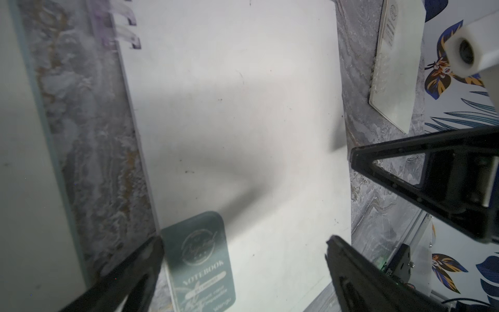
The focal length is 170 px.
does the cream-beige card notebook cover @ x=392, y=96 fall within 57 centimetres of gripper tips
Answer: Yes.
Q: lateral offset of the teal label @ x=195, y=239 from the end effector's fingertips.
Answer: 3.2 centimetres left to line up with the teal label @ x=195, y=239.
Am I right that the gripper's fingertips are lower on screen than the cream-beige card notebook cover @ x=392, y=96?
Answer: Yes.
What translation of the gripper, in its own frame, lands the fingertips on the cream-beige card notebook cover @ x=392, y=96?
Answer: The hand-frame displacement from the fingertips to the cream-beige card notebook cover @ x=392, y=96 is 21.3 centimetres right, 3.6 centimetres up and 19.4 centimetres forward.
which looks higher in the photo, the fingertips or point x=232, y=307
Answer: The fingertips are higher in the photo.
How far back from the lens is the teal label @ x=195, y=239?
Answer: Approximately 10.8 centimetres.
